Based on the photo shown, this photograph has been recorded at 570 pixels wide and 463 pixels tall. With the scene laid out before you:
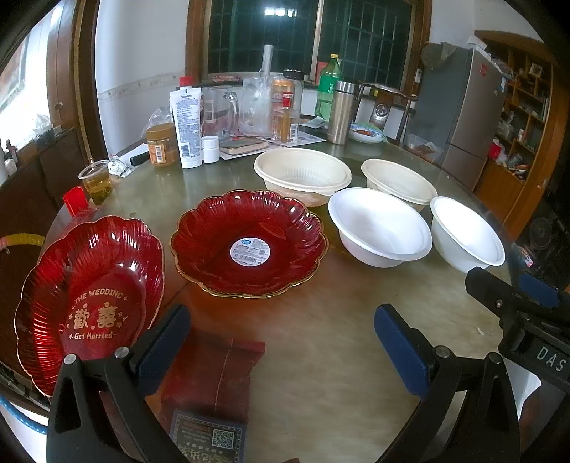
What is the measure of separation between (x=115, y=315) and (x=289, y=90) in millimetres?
569

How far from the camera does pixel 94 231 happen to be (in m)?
0.184

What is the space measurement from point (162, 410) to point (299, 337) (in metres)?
0.149

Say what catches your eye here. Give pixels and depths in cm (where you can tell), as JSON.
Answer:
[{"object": "stickered plate", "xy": [249, 246], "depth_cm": 24.0}, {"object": "bench", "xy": [320, 356], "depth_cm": 18.9}, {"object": "red packet", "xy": [213, 370], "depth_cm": 14.7}, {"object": "wedding plate", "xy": [88, 303]}]

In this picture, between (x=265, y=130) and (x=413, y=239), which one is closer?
(x=413, y=239)

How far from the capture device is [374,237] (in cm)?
27.3

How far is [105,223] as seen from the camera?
18.8 cm

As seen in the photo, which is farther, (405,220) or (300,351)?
(405,220)

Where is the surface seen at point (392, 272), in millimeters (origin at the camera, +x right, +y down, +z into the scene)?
(150, 44, 273)

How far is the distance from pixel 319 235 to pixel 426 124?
177.4 centimetres

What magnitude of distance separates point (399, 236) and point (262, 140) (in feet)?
1.244

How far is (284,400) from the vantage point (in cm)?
15.6

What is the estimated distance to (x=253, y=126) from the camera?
1.662ft

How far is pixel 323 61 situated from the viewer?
4.014 feet

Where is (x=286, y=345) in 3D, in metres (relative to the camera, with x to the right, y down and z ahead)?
(0.003, 0.101, 0.196)

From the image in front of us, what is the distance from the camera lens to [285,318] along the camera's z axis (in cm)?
21.7

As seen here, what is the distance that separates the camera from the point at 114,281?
0.602ft

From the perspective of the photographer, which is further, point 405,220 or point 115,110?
point 115,110
